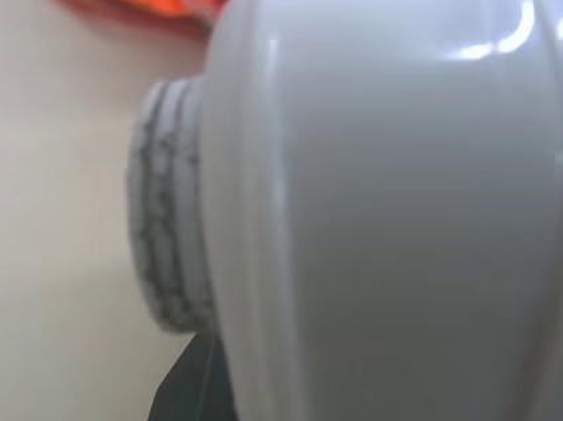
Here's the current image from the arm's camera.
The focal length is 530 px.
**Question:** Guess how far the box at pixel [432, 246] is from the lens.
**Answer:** 4.7cm

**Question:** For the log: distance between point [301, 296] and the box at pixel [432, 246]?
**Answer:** 1.3cm

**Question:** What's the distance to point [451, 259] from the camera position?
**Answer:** 4.7cm

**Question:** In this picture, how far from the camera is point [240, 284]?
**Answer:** 4.8cm

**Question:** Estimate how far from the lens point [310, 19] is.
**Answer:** 5.0cm

